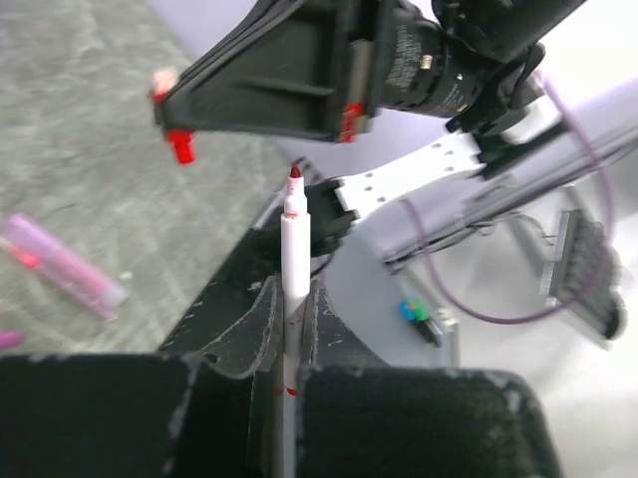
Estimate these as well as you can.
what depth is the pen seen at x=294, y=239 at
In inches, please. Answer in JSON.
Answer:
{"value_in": 4.6}
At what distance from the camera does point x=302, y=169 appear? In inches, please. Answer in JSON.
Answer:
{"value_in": 30.6}
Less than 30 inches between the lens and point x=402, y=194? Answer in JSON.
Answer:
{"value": true}
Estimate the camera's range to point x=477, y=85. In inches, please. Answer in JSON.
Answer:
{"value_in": 10.1}
